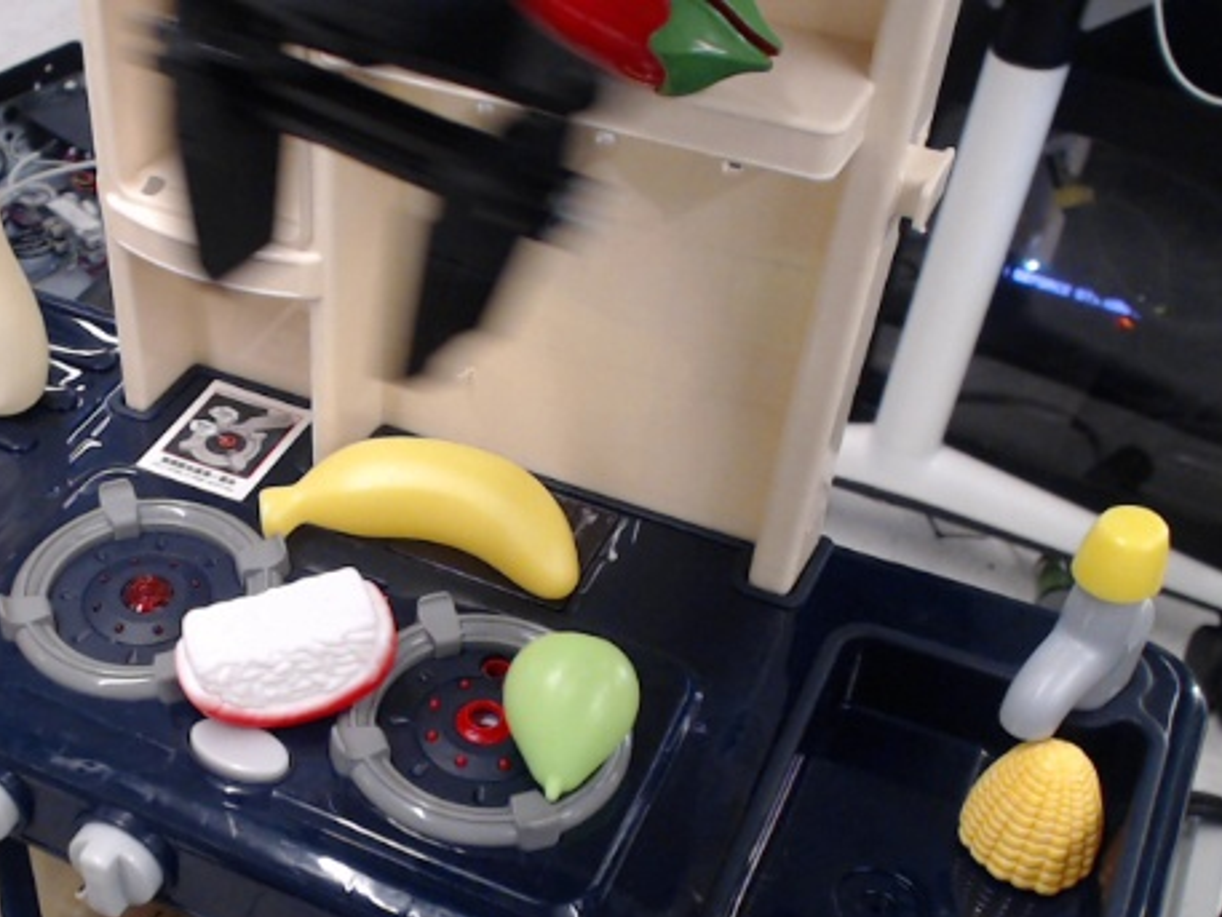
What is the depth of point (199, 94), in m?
0.317
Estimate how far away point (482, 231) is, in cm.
29.4
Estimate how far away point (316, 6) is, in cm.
29.1
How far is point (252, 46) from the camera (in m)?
0.321
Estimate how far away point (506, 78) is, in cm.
28.3
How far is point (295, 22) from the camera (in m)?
0.295
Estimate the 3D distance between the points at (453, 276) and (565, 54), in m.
0.044
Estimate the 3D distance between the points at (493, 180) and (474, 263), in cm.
1.7
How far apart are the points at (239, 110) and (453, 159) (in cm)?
5.2
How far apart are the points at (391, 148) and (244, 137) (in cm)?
4.4
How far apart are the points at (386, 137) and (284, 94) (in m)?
0.024
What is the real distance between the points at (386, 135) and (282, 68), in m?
0.027
